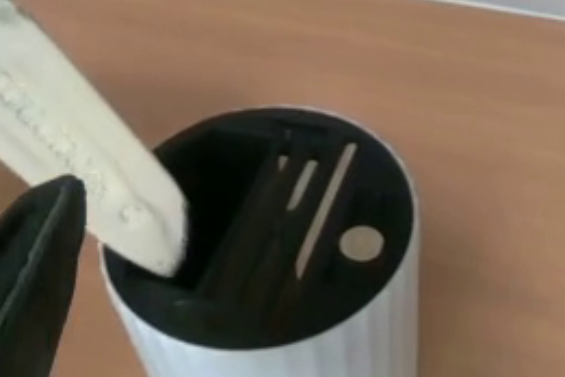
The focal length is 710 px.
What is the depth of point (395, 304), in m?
0.319
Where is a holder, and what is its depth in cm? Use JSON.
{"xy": [271, 358], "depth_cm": 29.6}
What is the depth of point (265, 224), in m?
0.331
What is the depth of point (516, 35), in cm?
70.0
